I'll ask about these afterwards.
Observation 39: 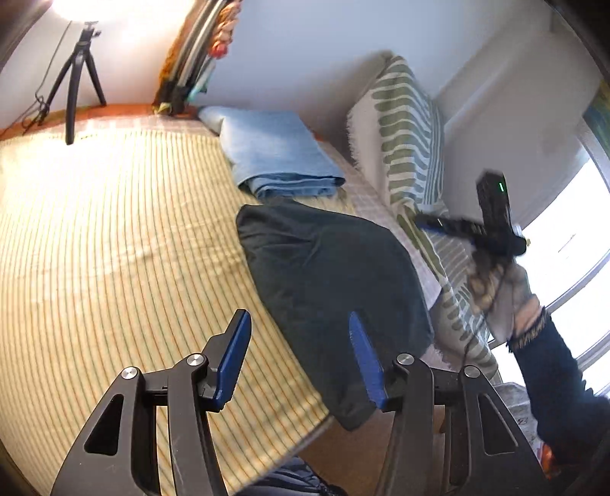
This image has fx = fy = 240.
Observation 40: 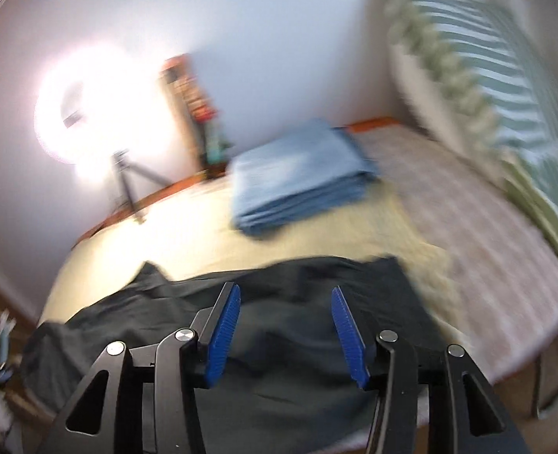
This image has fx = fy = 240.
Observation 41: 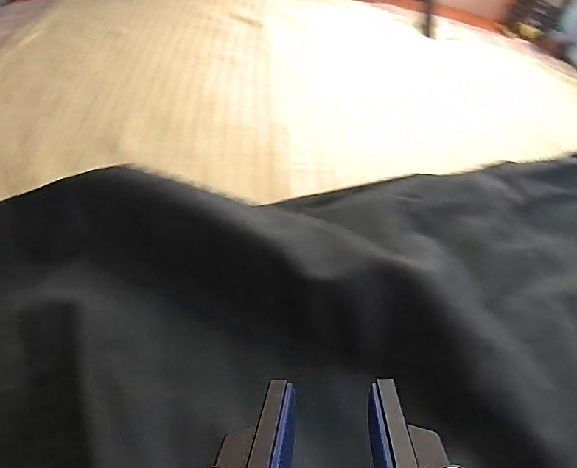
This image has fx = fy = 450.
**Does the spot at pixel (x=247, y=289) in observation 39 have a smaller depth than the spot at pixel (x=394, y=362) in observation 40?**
no

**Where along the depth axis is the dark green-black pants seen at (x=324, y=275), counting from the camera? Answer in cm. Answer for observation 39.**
around 28.0 centimetres

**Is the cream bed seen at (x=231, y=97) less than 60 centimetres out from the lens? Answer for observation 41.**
yes

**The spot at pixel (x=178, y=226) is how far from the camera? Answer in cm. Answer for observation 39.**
around 24.1 centimetres

